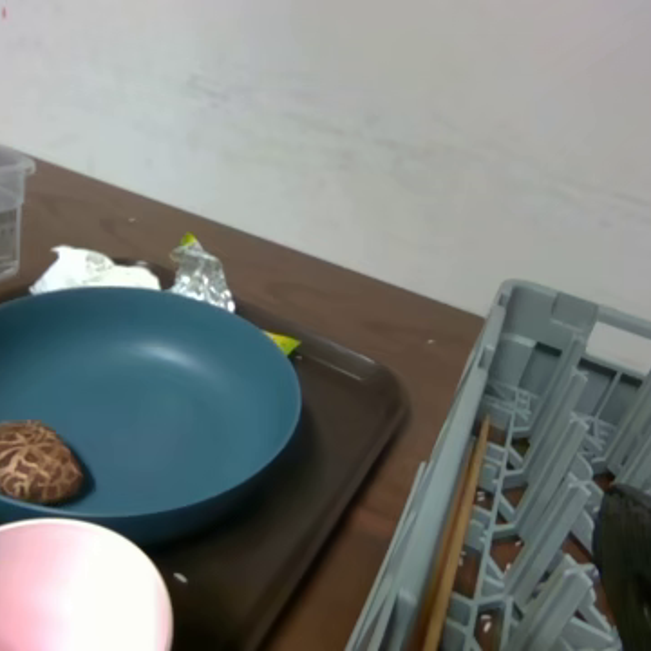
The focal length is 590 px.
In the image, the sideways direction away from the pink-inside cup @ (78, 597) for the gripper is right.
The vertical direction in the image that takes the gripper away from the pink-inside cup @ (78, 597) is up.
